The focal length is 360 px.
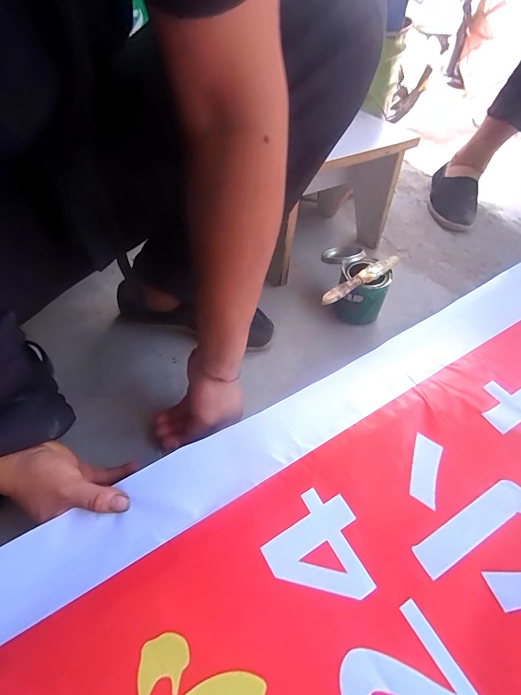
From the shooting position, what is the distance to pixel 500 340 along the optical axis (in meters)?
0.483

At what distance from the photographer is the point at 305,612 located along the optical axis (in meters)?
0.326

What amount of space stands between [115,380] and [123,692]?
1.142ft

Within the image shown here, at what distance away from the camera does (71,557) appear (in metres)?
0.343

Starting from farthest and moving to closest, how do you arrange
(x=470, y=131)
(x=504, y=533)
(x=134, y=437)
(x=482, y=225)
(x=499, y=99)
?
1. (x=470, y=131)
2. (x=482, y=225)
3. (x=499, y=99)
4. (x=134, y=437)
5. (x=504, y=533)

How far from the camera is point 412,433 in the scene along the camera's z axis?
41.6 centimetres

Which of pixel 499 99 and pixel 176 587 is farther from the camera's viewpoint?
pixel 499 99

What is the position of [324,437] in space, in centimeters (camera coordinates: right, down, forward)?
(7.4, 10.5, 41.5)

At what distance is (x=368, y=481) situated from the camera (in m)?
0.386

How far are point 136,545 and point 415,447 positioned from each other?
12.37 inches

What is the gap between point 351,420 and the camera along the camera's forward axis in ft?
1.404

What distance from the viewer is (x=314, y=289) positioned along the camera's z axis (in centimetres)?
69.1

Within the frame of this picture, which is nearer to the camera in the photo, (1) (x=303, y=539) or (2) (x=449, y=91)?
(1) (x=303, y=539)

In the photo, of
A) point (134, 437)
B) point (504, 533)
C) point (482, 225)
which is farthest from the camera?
point (482, 225)

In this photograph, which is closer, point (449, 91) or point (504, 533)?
point (504, 533)

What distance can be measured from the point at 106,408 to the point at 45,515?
174 millimetres

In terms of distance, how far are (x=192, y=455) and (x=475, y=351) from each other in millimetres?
386

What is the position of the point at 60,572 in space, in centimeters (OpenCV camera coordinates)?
(-18.9, 21.4, 34.0)

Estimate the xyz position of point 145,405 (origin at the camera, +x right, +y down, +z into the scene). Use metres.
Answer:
(-0.163, 0.082, 0.509)

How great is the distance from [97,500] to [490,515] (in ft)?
1.295

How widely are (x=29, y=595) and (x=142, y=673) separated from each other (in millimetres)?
126

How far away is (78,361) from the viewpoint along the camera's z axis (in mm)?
537

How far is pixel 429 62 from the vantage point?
6.333 feet
